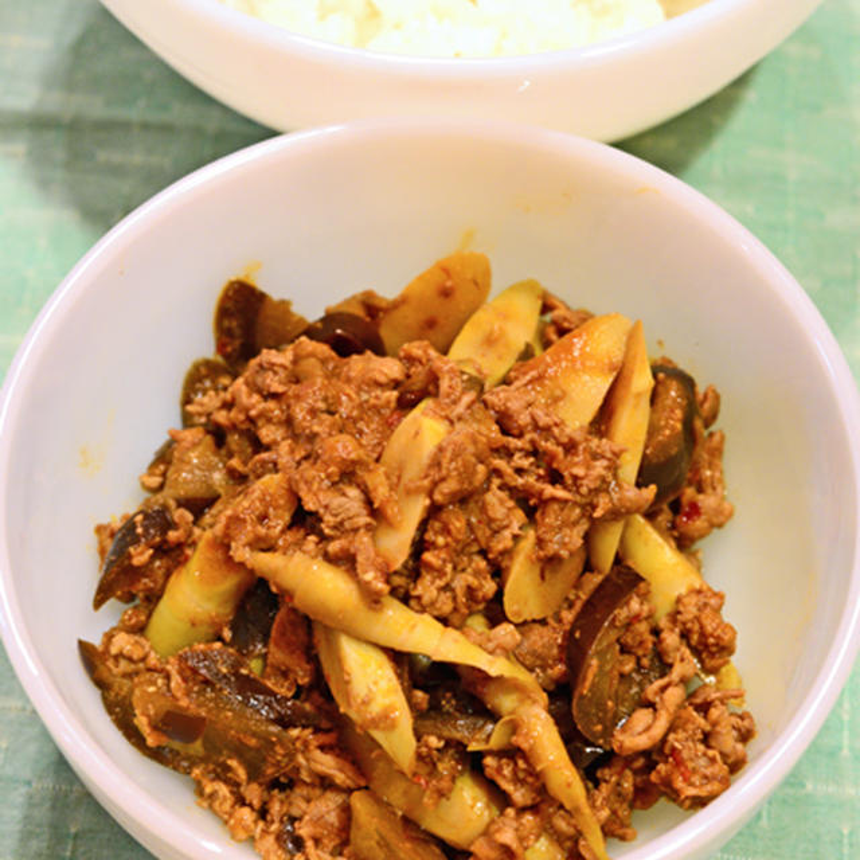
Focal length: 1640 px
Q1. Give me the longest visible dimension of the dark eggplant skin at pixel x=204, y=712. [centimeters] Format: JSON
A1. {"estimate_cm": 4.2}

Q2. What's the spatial distance between the dark eggplant skin at pixel x=204, y=712 and the bamboo shoot strip at pixel x=379, y=617, in centimeters? Format: JSON
A2. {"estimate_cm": 3.4}

Q3. Need depth of the dark eggplant skin at pixel x=204, y=712 from the camera. [centimeters] Format: JSON
A3. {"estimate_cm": 27.4}

Q4. Can you estimate how wide the dark eggplant skin at pixel x=204, y=712 actually is, in centimeters? Format: JSON
A4. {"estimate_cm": 2.2}

Q5. What's the depth to the bamboo shoot strip at pixel x=379, y=617, in centimeters? Format: JSON
A5. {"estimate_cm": 26.8}

Q6. What's the overall length of the bamboo shoot strip at pixel x=379, y=617, in centimeters? Format: JSON
A6. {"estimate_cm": 5.2}

